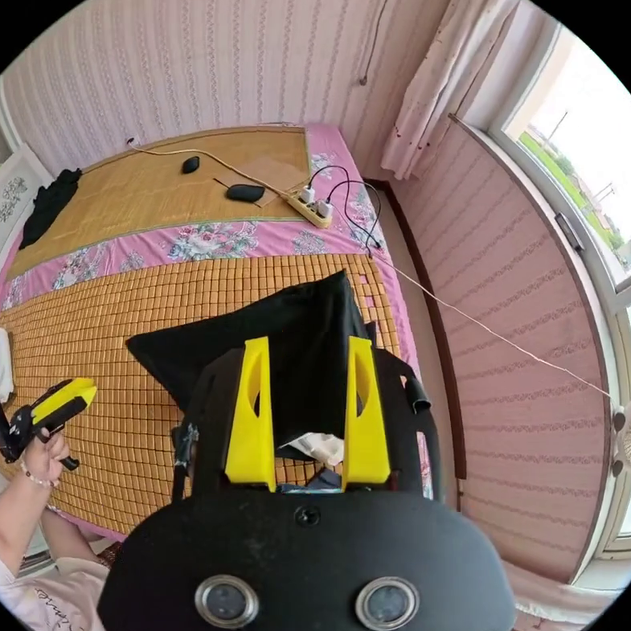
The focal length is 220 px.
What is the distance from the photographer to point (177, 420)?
413 mm

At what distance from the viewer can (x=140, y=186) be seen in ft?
2.259

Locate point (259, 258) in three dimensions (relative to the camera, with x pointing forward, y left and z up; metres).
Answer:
(0.604, 0.155, 0.160)

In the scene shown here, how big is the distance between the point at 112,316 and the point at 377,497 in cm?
73.9

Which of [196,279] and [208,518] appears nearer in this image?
[208,518]

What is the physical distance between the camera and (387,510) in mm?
40

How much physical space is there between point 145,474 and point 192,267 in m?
0.551

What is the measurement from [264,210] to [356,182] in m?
0.380

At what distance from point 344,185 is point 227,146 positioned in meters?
0.574

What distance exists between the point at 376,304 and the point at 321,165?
0.636 m

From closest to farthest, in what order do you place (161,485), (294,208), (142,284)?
(161,485), (142,284), (294,208)

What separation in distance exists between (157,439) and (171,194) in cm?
80.9

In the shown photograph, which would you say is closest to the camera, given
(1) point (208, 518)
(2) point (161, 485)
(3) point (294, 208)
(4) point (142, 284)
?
(1) point (208, 518)

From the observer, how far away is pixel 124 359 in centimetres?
44.5

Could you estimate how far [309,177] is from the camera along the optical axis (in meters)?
0.771

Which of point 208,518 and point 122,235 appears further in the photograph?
point 122,235

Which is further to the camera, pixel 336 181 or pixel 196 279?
pixel 336 181

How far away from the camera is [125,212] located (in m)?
0.631

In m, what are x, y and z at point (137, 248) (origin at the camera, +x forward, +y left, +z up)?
(0.576, 0.565, 0.230)

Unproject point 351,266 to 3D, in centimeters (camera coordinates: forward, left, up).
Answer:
(62.4, -10.1, 13.9)

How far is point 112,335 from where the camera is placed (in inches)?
18.18

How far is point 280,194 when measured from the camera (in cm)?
70.9

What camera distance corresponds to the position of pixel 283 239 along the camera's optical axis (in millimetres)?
639
